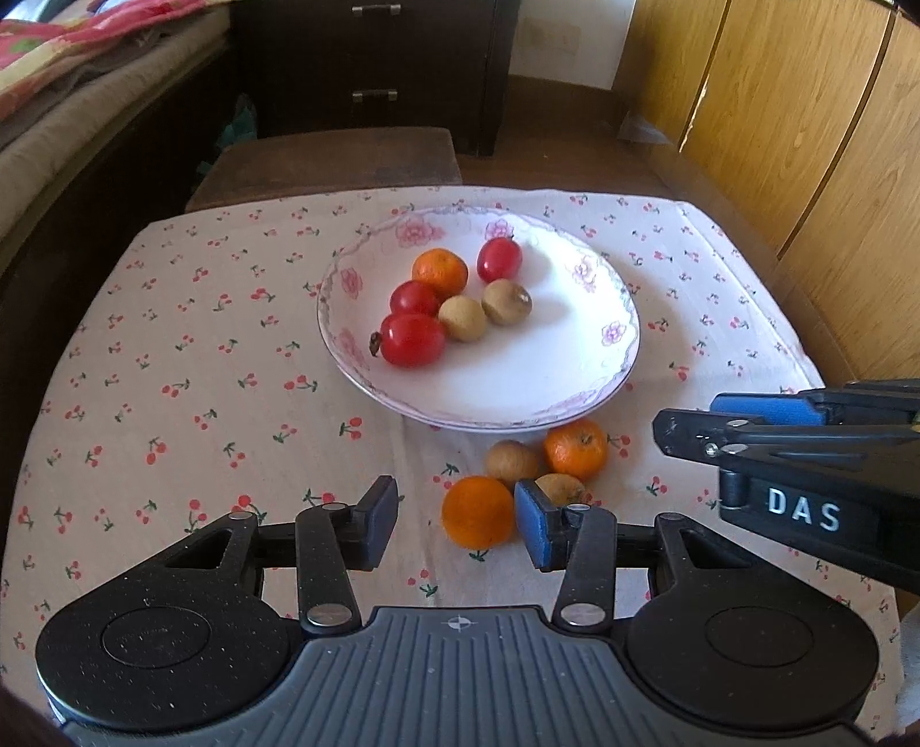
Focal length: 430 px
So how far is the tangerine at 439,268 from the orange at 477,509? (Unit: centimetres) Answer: roughly 14.5cm
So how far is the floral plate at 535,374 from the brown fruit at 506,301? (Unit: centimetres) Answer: roughly 4.5cm
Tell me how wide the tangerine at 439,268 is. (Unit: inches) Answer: The tangerine at 439,268: about 1.3in.
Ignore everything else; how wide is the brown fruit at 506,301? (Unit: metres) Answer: 0.029m
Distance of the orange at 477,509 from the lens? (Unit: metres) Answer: Approximately 0.169m.
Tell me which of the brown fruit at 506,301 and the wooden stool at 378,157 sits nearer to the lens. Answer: The nearer one is the brown fruit.
